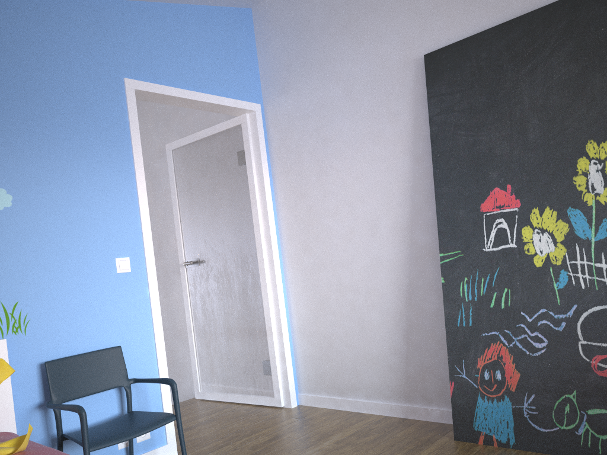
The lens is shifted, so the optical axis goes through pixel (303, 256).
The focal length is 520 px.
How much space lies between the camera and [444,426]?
2.86 m

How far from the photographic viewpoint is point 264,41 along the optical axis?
144 inches

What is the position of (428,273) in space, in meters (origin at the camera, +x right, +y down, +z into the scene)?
(0.70, 0.10, 2.93)

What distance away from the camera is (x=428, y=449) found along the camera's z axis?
2.57 m

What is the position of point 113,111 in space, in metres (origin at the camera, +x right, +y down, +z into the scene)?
(-1.04, -0.79, 2.87)

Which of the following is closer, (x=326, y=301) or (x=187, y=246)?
(x=326, y=301)

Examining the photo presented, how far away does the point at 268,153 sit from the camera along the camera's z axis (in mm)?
3710

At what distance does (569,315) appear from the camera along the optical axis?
229 cm

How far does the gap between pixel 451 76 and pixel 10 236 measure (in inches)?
90.2

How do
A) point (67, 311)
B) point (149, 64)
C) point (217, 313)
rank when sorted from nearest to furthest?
point (67, 311) < point (149, 64) < point (217, 313)

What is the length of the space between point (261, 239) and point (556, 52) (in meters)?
2.09

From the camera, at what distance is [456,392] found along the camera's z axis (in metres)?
2.64

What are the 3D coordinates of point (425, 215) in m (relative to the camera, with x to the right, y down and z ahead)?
(0.68, -0.22, 2.92)

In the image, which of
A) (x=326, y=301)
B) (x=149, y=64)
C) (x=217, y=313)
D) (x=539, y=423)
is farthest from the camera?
(x=217, y=313)

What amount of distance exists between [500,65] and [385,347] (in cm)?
166

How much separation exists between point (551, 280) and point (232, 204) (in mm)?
2259

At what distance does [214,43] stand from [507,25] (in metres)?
1.84

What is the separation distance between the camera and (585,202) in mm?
2260

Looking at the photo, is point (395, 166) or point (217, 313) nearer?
point (395, 166)

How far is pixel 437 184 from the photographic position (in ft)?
9.00

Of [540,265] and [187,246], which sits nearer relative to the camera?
[540,265]

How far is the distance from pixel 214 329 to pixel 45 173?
1.85 m

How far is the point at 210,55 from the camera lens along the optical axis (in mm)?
3409
